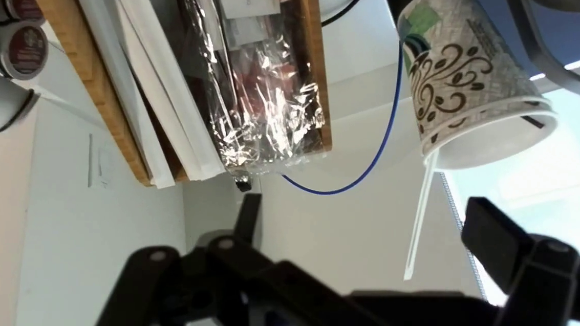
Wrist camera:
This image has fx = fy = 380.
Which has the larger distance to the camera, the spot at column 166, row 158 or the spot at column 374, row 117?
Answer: the spot at column 374, row 117
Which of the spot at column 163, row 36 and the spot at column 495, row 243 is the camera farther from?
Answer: the spot at column 163, row 36
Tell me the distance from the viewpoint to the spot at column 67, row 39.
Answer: 24.6 cm
